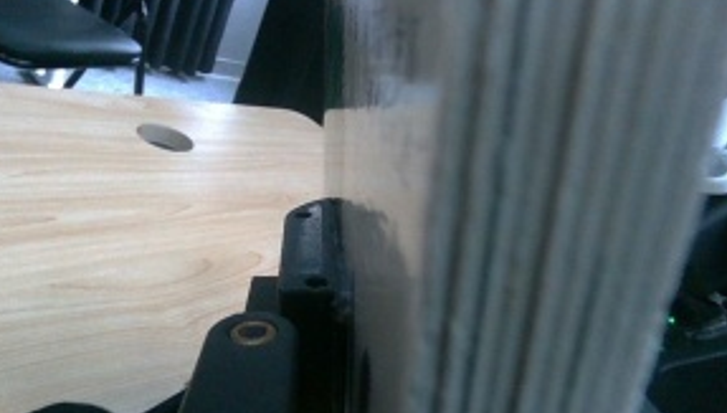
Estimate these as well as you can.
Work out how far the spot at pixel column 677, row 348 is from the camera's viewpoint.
Depth: 6.8 inches.

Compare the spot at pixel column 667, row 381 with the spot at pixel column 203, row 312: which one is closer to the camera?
Closer: the spot at pixel column 667, row 381

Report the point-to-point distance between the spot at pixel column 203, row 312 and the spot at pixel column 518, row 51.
Best guess: 11.1 inches.

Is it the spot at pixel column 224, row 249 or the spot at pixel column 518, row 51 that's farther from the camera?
The more distant is the spot at pixel column 224, row 249.

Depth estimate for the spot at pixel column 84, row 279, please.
Approximately 10.8 inches.

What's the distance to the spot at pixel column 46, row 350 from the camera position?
Estimated at 8.9 inches.

